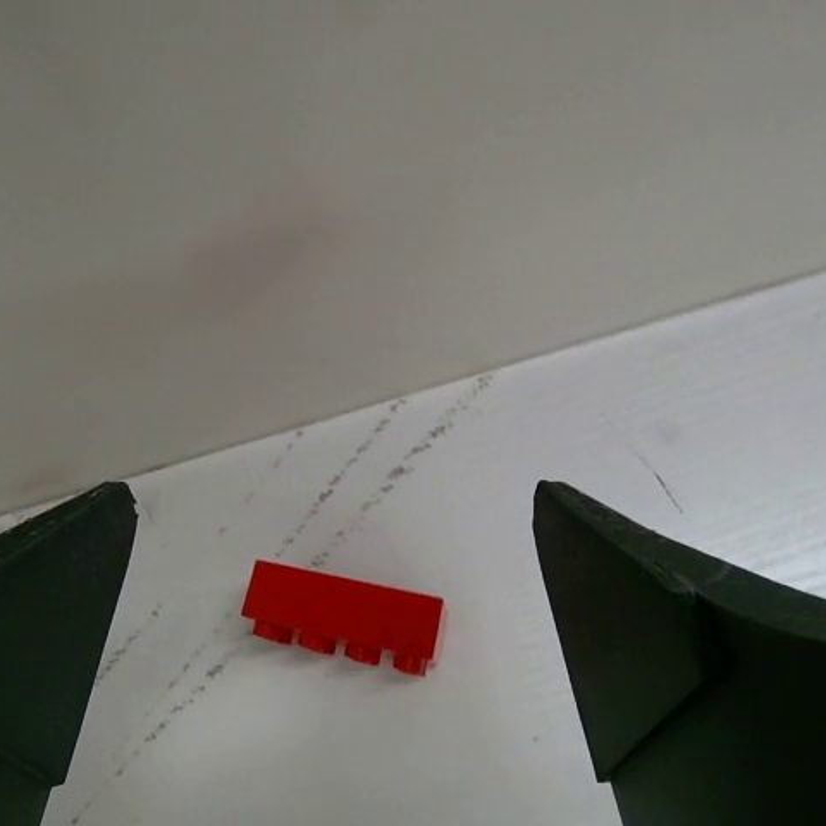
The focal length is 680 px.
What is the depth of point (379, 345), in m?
0.23
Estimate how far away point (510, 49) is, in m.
0.14
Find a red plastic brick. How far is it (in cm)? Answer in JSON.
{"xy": [327, 610], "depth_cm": 21.9}
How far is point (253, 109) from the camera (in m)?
0.13
